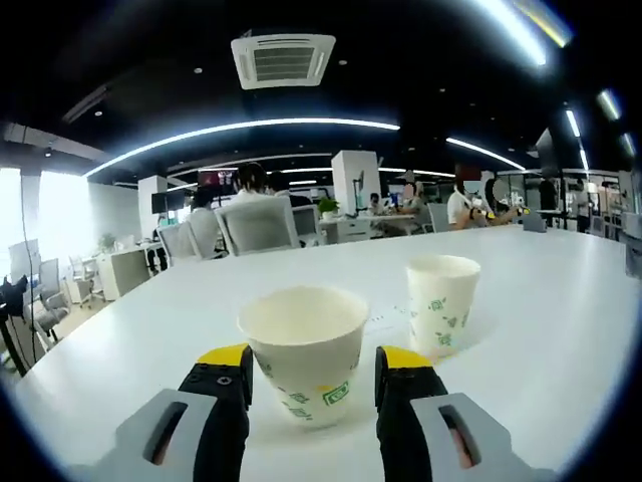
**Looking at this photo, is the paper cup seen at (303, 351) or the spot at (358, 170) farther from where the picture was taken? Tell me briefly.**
The more distant is the spot at (358, 170).

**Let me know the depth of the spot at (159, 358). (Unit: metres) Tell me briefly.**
That's 0.17 meters.

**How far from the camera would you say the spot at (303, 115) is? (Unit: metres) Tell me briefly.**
The spot at (303, 115) sits about 3.45 meters away.

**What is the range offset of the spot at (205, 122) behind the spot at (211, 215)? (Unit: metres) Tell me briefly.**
Depth difference is 1.20 meters.

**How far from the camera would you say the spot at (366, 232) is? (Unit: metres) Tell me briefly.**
3.17 meters or so.

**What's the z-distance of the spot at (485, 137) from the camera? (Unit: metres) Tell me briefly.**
Around 3.26 meters.

